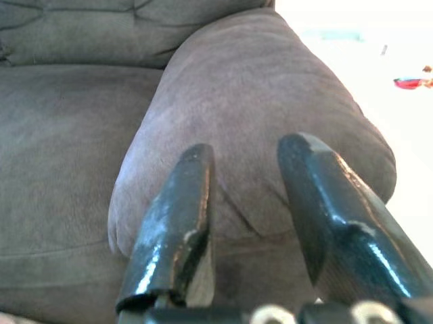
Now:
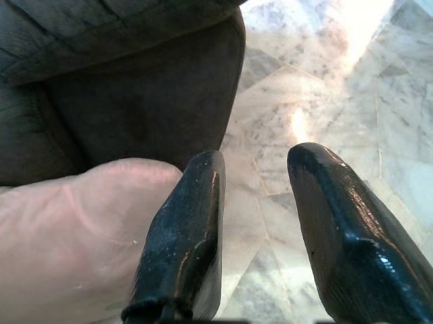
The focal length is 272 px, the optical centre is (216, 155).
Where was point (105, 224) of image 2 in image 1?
out of view
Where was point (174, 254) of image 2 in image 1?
on the gripper
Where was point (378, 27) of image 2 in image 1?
out of view
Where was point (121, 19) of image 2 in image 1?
[258, 234]
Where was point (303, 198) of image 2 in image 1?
on the gripper
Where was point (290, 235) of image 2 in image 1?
out of view
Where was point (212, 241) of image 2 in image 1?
on the gripper
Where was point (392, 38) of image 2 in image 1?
out of view
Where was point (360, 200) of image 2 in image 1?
on the gripper
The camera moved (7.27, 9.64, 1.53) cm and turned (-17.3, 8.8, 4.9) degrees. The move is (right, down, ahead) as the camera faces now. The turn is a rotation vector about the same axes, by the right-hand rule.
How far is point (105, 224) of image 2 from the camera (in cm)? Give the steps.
In image 1: out of view, so can't triangulate
Depth ~ 31.8 cm
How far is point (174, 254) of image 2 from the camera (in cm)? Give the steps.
In image 1: it moves with the camera, so can't triangulate
Depth ~ 5.5 cm
